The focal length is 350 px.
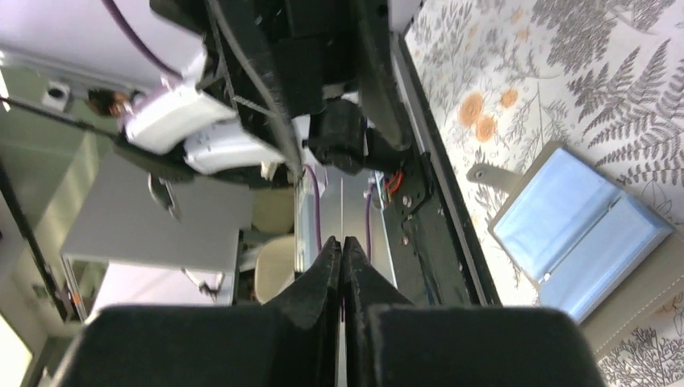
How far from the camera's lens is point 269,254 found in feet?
5.17

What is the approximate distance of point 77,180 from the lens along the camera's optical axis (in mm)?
3361

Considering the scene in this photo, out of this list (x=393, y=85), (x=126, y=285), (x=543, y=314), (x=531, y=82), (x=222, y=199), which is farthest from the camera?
(x=126, y=285)

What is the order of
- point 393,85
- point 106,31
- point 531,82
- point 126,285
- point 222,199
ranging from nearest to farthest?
point 393,85
point 531,82
point 106,31
point 222,199
point 126,285

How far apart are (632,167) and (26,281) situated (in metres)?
5.46

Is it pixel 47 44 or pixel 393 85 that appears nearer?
pixel 393 85

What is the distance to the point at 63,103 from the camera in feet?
2.30

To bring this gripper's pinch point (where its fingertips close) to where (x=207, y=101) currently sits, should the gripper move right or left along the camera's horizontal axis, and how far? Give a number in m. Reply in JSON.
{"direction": "left", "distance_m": 0.140}

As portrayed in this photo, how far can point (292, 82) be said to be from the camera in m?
0.22

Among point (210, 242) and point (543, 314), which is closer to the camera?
point (543, 314)

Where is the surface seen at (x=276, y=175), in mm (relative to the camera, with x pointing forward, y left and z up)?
(1620, 320, 103)

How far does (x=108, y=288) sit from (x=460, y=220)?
3.24 m

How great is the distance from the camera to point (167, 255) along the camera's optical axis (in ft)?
7.15

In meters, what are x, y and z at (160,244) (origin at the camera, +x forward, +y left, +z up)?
(2.194, 1.171, -0.299)

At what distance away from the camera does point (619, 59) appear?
10.40 inches

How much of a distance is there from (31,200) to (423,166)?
433.9 cm

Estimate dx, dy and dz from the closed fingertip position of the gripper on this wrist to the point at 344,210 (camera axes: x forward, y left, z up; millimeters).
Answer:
(560, 2, -9)

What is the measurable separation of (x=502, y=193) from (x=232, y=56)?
0.900 feet

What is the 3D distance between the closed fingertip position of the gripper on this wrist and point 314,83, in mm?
122

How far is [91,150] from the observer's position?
3170 millimetres

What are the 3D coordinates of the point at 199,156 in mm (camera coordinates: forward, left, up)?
(475, 199, 56)

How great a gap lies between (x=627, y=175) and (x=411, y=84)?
0.36 m

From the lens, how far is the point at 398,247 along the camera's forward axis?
0.49 metres

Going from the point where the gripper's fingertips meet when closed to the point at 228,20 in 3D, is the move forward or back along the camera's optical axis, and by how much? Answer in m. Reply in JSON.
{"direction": "forward", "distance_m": 0.030}

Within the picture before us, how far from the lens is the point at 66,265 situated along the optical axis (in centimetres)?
210.2
